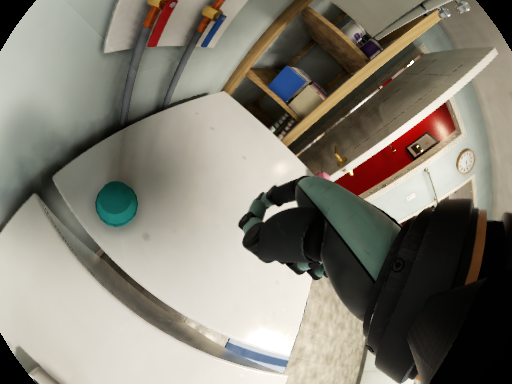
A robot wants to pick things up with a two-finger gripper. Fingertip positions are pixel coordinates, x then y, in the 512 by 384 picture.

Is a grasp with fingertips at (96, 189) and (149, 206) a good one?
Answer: Yes

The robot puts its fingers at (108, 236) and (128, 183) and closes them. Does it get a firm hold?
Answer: Yes

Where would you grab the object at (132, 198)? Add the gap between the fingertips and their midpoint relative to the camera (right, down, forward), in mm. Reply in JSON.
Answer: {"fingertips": [[89, 213], [144, 200]], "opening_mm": 87, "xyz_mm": [-191, 21, 189]}

